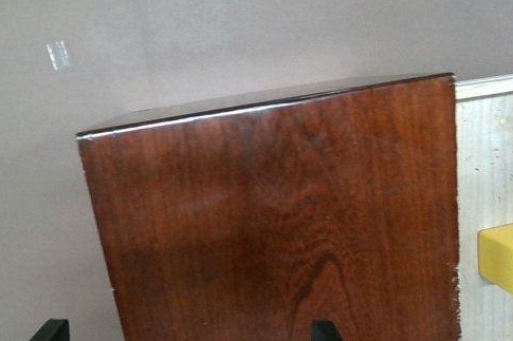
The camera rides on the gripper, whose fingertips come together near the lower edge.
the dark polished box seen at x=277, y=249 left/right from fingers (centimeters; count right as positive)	5.4
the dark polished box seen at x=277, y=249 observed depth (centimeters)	29.4
